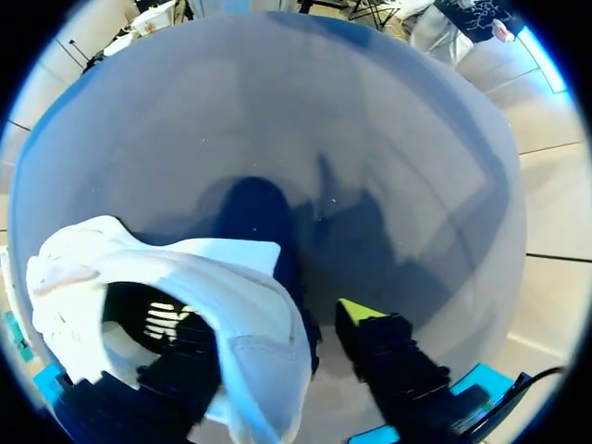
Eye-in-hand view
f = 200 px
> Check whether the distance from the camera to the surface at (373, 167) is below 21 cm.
yes
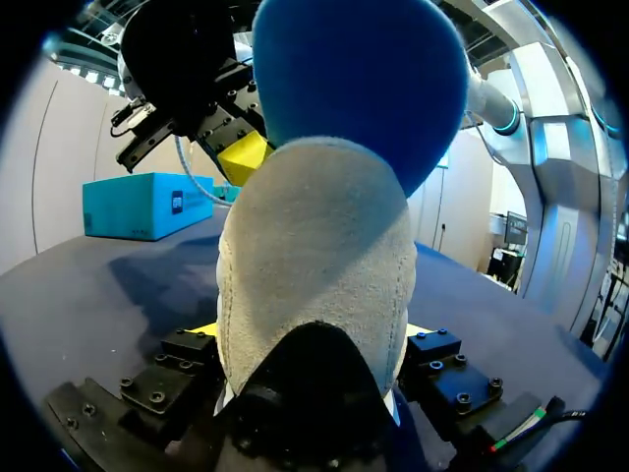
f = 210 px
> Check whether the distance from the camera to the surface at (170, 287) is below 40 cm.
yes
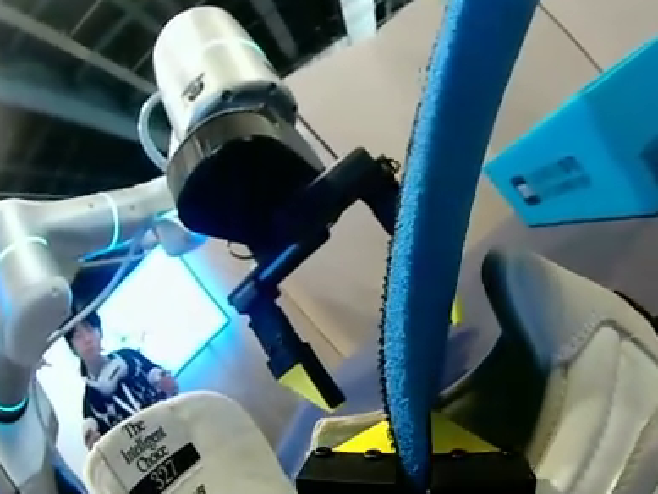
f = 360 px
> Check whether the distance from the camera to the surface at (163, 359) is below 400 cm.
yes
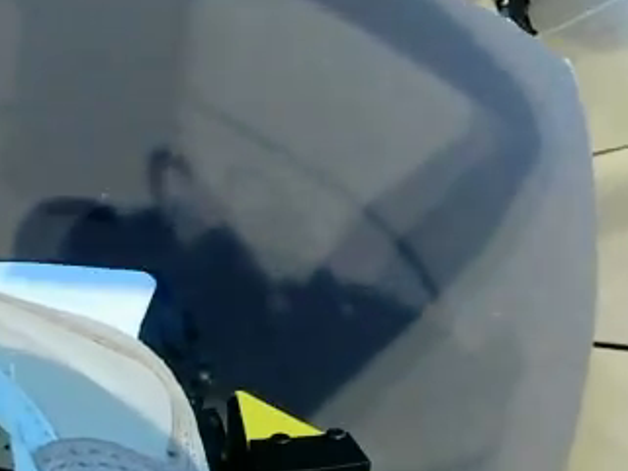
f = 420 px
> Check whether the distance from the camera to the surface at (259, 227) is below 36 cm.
yes
